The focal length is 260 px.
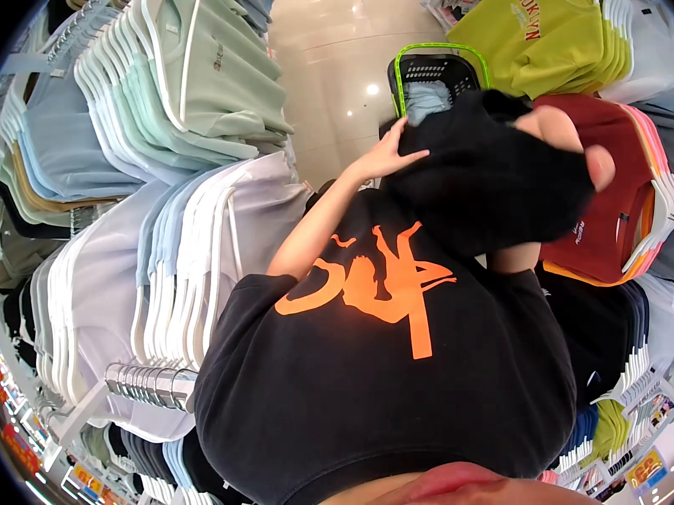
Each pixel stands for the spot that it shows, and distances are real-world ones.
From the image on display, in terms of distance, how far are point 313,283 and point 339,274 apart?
0.093ft

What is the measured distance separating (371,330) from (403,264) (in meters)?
0.11

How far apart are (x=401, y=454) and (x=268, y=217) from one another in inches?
20.91

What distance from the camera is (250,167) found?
449mm

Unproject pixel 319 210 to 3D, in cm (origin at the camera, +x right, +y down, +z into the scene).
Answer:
(-2.5, -5.9, 36.7)

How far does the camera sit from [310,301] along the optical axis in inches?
9.57

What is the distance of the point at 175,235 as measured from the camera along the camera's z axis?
0.34 m

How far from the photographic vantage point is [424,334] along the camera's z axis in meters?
0.21

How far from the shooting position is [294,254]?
1.158ft

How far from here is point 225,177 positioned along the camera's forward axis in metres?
0.40

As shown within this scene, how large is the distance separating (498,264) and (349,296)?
0.20 meters

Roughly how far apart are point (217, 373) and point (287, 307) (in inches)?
3.82

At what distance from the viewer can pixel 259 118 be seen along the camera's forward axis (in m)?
0.53

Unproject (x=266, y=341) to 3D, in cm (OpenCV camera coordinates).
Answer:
(-6.5, 8.1, 22.4)

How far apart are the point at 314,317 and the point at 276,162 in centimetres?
44.0

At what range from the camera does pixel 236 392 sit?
0.604 feet

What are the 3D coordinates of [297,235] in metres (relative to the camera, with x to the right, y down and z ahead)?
(-0.055, -0.024, 0.367)

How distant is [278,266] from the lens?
35.9cm
